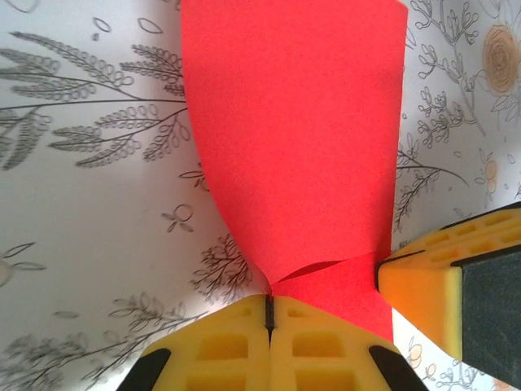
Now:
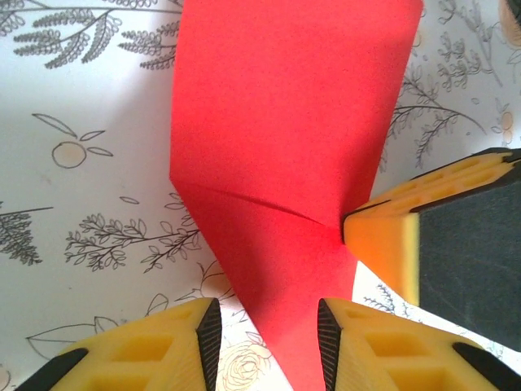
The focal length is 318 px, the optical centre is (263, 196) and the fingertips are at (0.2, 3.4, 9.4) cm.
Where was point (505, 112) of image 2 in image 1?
[489, 161]
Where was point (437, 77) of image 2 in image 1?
[417, 135]
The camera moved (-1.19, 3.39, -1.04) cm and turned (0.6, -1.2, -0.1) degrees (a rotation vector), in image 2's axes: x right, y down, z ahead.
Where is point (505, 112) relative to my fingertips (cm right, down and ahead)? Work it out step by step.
Match in image 1: (489, 161)
Lens distortion: small
Corrected for the turn = (489, 161) rotated by (-0.6, 1.2, 0.1) degrees = (499, 164)
Shift in y = 164 - 112 = 52 px
Pixels from centre = 164 - 196 = -32 px
Depth = (focal length * move down - pixels from centre * move ahead) / shift = (318 * 3.39 - (-32) * (-1.04)) / 52 = (1078.02 - 33.28) / 52 = 1044.74 / 52 = 20.1 cm
Right of the camera ≈ 15.5 cm
Down from the camera ≈ -5.4 cm
From the fingertips = (right, down, depth) - fingertips = (15.5, -5.4, 20.1) - (0.2, 3.4, 9.4) = (15.3, -8.8, 10.7) cm
Is that point where the fingertips would close? no
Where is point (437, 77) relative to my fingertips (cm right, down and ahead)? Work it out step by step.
Match in image 1: (417, 135)
Lens distortion: small
Corrected for the turn = (417, 135) rotated by (-0.6, 1.2, 0.1) degrees = (425, 138)
Shift in y = 138 - 77 = 61 px
Pixels from centre = 138 - 196 = -58 px
Depth = (focal length * move down - pixels from centre * move ahead) / shift = (318 * 3.39 - (-58) * (-1.04)) / 61 = (1078.02 - 60.32) / 61 = 1017.7 / 61 = 16.7 cm
Right of the camera ≈ 9.3 cm
Down from the camera ≈ -6.3 cm
From the fingertips = (right, down, depth) - fingertips = (9.3, -6.3, 16.7) - (0.2, 3.4, 9.4) = (9.1, -9.7, 7.3) cm
Is that point where the fingertips would close? no
